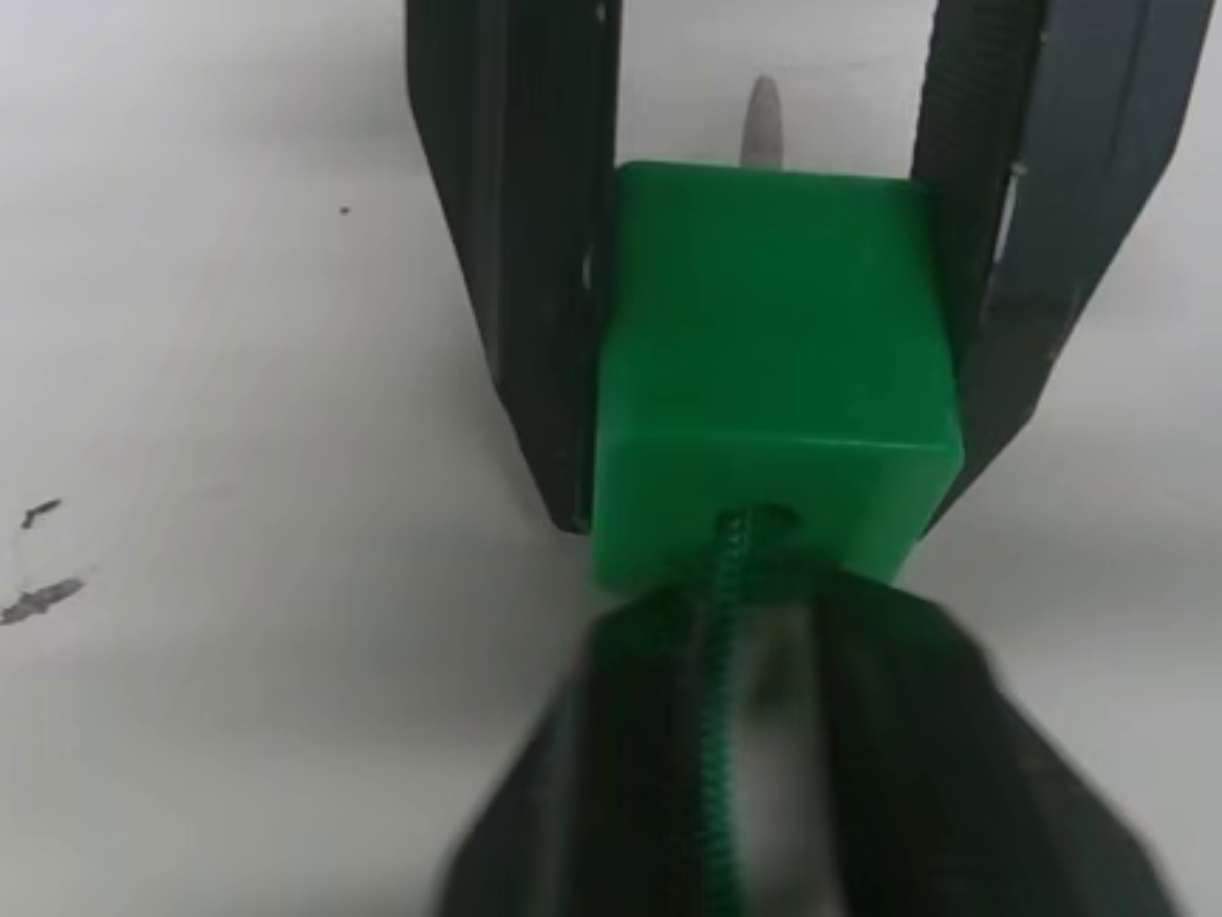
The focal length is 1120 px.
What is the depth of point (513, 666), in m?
0.103
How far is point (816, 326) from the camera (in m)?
0.087
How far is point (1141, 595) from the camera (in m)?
0.109
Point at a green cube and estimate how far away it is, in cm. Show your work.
Position in the image: (776, 360)
Endpoints: (601, 375), (957, 394)
Span in pixels = √((957 - 601)² + (394 - 375)²) = 357 px
True span ≈ 2.7 cm
Depth = focal length · true span / span in pixels = 1120 · 2.7 / 357 = 8.5 cm
